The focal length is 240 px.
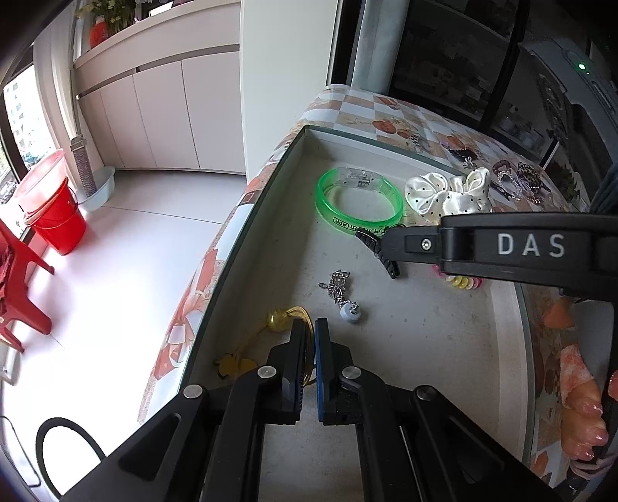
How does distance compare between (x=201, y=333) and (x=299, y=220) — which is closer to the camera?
(x=201, y=333)

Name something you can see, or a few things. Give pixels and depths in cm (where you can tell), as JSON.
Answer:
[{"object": "white pendant", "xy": [342, 293], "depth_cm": 14.8}, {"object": "bead", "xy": [279, 320], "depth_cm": 13.3}, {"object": "grey tray", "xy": [293, 239], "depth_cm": 17.3}, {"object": "green bangle", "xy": [359, 202]}, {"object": "white polka-dot scrunchie", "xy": [448, 192], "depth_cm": 18.5}]

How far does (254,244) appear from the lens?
0.15m

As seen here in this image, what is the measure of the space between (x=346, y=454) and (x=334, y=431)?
0.02m

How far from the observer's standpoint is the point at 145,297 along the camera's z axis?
715mm

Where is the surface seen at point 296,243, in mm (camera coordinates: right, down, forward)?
(-11, -15, 171)

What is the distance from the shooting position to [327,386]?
7.3 cm

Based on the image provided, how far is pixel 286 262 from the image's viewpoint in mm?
161

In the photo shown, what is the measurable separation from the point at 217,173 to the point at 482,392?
4.129ft

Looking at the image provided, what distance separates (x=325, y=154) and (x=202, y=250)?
0.75 meters

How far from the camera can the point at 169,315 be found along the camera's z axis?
2.297ft

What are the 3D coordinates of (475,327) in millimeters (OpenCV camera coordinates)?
(127, 49, 149)

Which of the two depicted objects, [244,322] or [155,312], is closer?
[244,322]

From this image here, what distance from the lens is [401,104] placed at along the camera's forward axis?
457mm

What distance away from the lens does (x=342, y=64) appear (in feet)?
1.56

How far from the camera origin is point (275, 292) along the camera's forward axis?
0.487 feet

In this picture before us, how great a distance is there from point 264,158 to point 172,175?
0.67m

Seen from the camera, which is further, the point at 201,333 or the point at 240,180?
the point at 240,180
